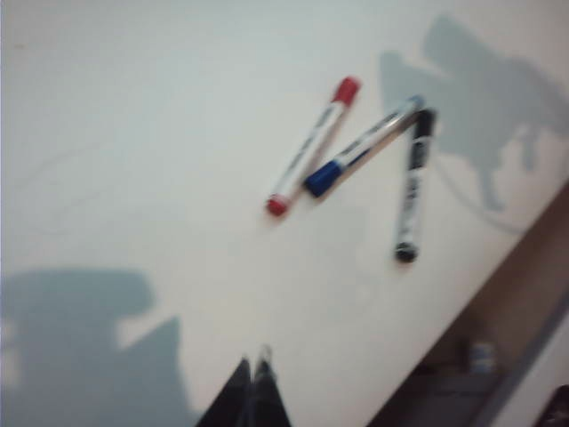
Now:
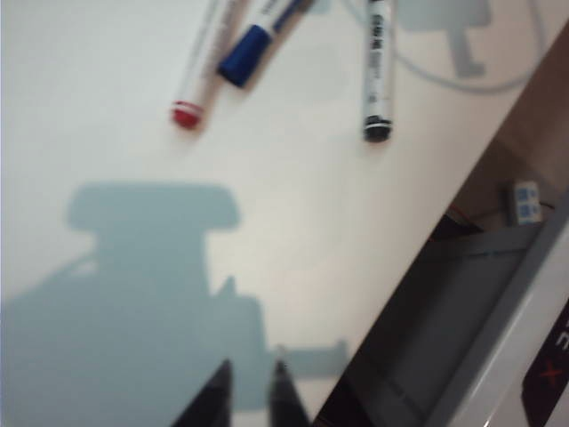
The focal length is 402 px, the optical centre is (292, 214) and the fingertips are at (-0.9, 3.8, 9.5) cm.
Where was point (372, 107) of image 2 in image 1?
[404, 236]
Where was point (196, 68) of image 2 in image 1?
[291, 176]
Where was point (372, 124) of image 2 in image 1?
[401, 248]
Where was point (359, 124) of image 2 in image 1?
[391, 246]
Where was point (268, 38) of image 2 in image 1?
[341, 171]
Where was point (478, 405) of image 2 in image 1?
out of view
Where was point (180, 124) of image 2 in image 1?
[271, 211]
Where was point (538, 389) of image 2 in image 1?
out of view
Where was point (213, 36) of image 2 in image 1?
[308, 159]
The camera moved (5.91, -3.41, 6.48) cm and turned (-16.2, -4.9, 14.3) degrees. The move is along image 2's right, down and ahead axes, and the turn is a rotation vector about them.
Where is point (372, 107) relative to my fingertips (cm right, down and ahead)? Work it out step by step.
Match in image 1: (404, 236)
Lens distortion: small
With the camera's turn undone = (404, 236) rotated by (16.2, 4.9, -14.3) degrees = (434, 86)
Disparity in x = 434 - 372 = 62 px
Pixels from centre = 434 - 292 = 142 px
Depth = (focal length * move right - pixels from centre * move ahead) / disparity = (402 * 5.91 - 142 * 6.48) / 62 = (2375.82 - 920.16) / 62 = 1455.66 / 62 = 23.5 cm
Right of the camera = (x - centre x) * depth / focal length = (372 - 292) * 23.5 / 402 = 4.7 cm
Down from the camera = (y - centre y) * depth / focal length = (107 - 214) * 23.5 / 402 = -6.3 cm
Offset = (right, down, depth) - fingertips = (4.7, -6.3, 23.5) - (-0.9, 3.8, 9.5) = (5.6, -10.1, 14.0) cm
Is that point where the fingertips would close? no
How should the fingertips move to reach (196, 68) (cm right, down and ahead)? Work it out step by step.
Match in image 1: (291, 176)
Lens distortion: small
With the camera's turn undone = (291, 176) rotated by (16.2, 4.9, -14.3) degrees = (301, 53)
Disparity in x = 301 - 196 = 105 px
Pixels from centre = 301 - 292 = 9 px
Depth = (focal length * move right - pixels from centre * move ahead) / disparity = (402 * 5.91 - 9 * 6.48) / 105 = (2375.82 - 58.32) / 105 = 2317.5 / 105 = 22.1 cm
Right of the camera = (x - centre x) * depth / focal length = (196 - 292) * 22.1 / 402 = -5.3 cm
Down from the camera = (y - centre y) * depth / focal length = (68 - 214) * 22.1 / 402 = -8.0 cm
Offset = (right, down, depth) - fingertips = (-5.3, -8.0, 22.1) - (-0.9, 3.8, 9.5) = (-4.4, -11.8, 12.6) cm
Is that point where the fingertips would close? no
